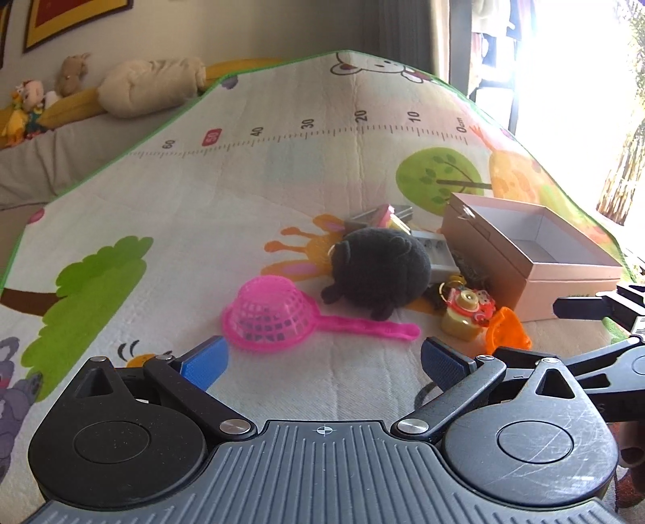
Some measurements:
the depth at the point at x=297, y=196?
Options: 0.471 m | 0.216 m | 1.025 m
0.471 m
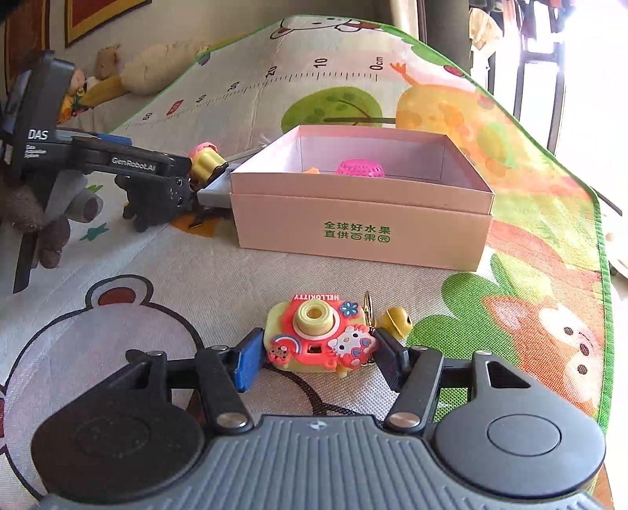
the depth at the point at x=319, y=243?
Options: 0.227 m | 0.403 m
0.227 m
